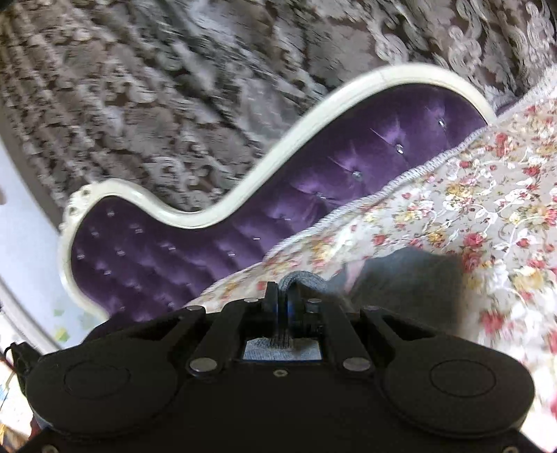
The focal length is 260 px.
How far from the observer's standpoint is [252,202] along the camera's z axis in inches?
22.01

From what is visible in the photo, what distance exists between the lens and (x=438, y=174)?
1.081 ft

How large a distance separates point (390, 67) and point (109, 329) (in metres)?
0.972

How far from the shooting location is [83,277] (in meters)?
0.649

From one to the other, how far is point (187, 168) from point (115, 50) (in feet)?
1.211

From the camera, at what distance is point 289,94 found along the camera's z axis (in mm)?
412

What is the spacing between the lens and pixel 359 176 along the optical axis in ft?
1.465

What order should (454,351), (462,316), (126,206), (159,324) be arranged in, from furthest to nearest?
(126,206)
(462,316)
(159,324)
(454,351)

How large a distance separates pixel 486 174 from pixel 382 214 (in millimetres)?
168

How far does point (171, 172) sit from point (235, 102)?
0.248 m

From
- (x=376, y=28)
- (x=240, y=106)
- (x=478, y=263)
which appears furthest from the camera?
(x=240, y=106)

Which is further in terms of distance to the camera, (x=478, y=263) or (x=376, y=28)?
(x=376, y=28)

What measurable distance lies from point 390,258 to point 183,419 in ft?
0.909

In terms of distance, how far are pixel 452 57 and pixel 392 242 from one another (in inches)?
14.46

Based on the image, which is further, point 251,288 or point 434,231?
point 251,288

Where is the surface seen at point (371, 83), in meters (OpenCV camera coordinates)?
(0.158, -0.257, 0.387)

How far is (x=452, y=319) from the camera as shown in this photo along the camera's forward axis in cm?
17.3

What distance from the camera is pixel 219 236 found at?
2.058ft

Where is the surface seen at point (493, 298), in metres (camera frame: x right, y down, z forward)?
(0.175, 0.057, 0.157)

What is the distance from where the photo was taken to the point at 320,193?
1.587ft

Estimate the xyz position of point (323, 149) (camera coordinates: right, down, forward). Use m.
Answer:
(0.076, -0.145, 0.453)

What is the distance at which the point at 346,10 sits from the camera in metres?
0.320
